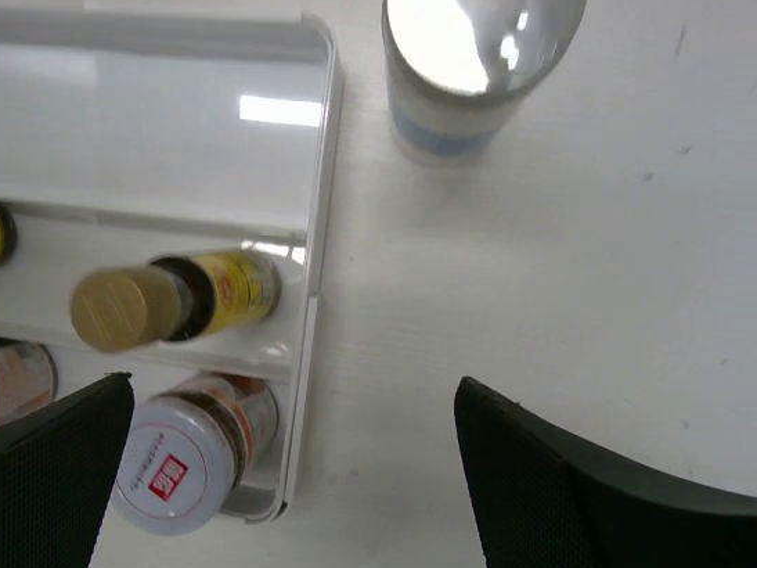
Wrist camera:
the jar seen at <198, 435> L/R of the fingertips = left
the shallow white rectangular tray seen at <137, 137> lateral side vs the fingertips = left
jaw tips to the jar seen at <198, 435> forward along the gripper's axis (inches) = 1.2
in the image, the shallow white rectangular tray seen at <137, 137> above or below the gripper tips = above
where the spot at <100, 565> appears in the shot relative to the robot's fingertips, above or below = below
